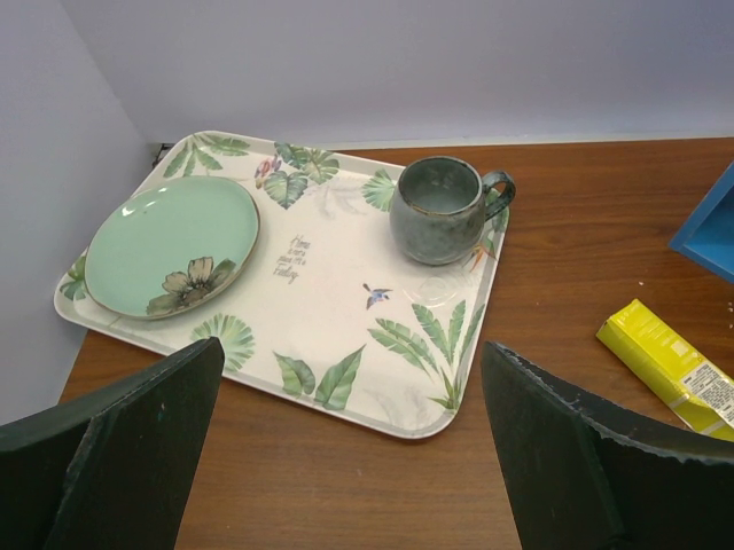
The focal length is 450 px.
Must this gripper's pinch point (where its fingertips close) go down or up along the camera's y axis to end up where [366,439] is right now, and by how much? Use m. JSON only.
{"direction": "down", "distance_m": 0.116}

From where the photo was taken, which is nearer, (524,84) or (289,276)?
(289,276)

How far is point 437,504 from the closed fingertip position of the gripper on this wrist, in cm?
26.9

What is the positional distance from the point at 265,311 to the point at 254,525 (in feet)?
0.641

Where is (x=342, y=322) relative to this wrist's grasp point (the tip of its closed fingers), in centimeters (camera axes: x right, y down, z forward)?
(-2.4, 1.9, 30.0)

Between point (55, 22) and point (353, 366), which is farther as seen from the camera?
point (55, 22)

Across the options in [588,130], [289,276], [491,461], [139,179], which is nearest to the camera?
[491,461]

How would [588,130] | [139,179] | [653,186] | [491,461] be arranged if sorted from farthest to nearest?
[139,179]
[588,130]
[653,186]
[491,461]

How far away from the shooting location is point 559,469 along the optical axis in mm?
89

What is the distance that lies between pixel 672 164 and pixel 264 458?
1.881 feet

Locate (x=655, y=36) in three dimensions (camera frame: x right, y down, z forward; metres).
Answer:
(0.311, -0.269, 0.490)

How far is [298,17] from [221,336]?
359 mm

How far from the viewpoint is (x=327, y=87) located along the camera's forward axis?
1.851ft

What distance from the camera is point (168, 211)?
0.533 metres

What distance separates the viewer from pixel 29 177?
450mm

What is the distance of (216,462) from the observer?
388 mm

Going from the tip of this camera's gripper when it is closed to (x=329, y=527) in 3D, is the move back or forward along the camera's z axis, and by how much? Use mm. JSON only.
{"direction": "forward", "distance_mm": 206}

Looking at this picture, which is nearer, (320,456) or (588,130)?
(320,456)

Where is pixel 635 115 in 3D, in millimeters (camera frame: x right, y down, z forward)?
(338, -211, 571)

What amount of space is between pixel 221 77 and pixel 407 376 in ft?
1.428

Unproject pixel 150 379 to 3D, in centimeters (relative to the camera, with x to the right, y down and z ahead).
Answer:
(-5.2, 2.4, 10.4)

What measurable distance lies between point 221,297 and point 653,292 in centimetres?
44.5

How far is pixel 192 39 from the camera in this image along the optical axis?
0.521m

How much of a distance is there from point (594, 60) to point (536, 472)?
21.91 inches

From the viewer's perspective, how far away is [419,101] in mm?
572

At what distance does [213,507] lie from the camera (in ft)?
1.206

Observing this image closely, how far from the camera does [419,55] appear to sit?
0.522m
